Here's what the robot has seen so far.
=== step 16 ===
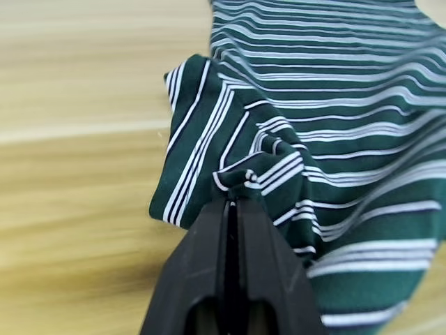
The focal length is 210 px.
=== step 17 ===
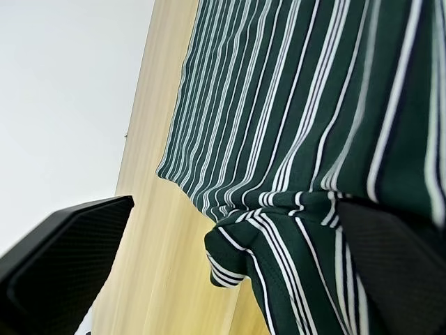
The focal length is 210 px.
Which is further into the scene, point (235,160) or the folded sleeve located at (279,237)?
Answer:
Point (235,160) is farther.
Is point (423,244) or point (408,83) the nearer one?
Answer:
Point (423,244) is the nearer one.
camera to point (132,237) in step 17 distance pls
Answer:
16.1 inches, roughly.
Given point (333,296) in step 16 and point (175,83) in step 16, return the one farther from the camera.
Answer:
The more distant is point (175,83) in step 16.
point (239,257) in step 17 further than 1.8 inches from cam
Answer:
yes
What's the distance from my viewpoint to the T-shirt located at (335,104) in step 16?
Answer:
Close to 6.4 inches.
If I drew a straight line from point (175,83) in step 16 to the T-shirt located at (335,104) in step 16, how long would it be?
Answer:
Just about 4.8 inches.
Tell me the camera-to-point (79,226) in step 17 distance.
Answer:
I'd estimate 2.4 inches.
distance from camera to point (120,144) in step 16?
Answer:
Point (120,144) in step 16 sits about 5.5 inches away.
